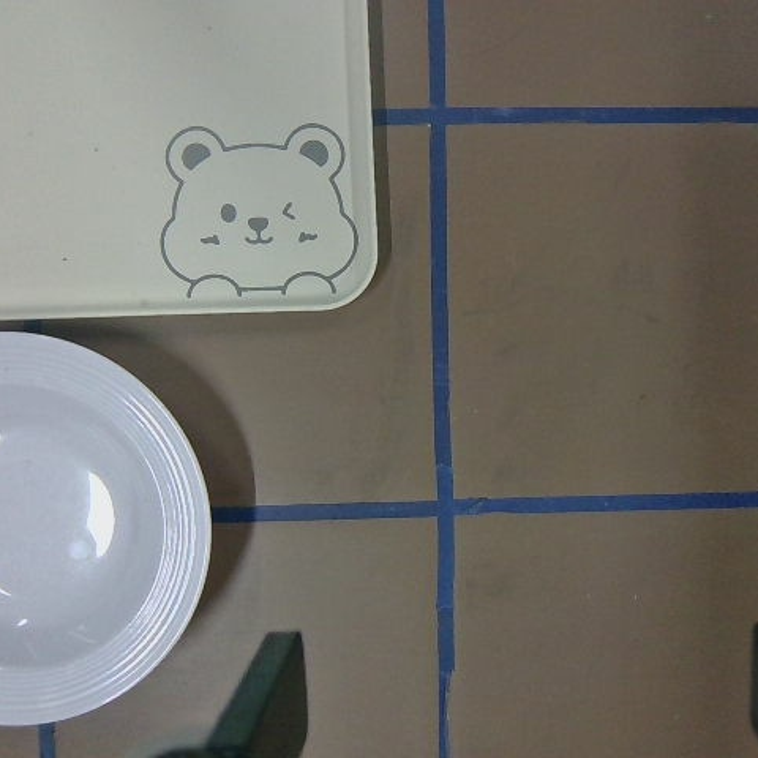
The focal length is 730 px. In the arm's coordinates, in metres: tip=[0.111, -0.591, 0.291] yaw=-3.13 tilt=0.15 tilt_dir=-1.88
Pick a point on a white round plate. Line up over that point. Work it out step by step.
White round plate: at (84, 504)
Spot straight below the gripper: (469, 487)
Error right in the picture ≈ -0.230 m
Error up in the picture ≈ -0.002 m
Picture right, in the arm's axes = (cos(yaw), sin(yaw)) = (cos(-3.13), sin(-3.13)) = (-1.000, -0.012)
Picture up, in the arm's axes = (-sin(yaw), cos(yaw)) = (0.012, -1.000)
Move = error right × picture right + error up × picture up = -0.230 × (-1.000, -0.012) + (-0.002) × (0.012, -1.000) = (0.230, 0.005) m
Goal = tip + move = (0.111, -0.591) + (0.230, 0.005) = (0.341, -0.586) m
Distance to move = √(0.230² + 0.005²) = 0.230 m
Already lined up (within 0.02 m)? 0.230 ≥ 0.02, so no
